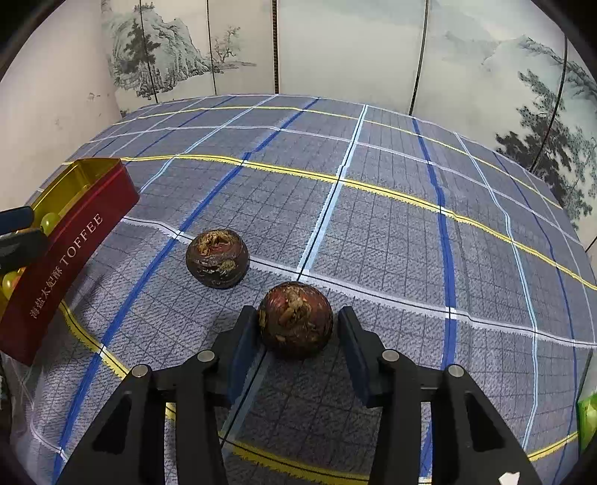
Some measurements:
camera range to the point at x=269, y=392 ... 10.1 cm
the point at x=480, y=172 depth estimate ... 25.4 cm
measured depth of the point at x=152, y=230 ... 16.8 cm
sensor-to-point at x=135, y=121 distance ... 43.1 cm
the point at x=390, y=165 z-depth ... 23.4 cm
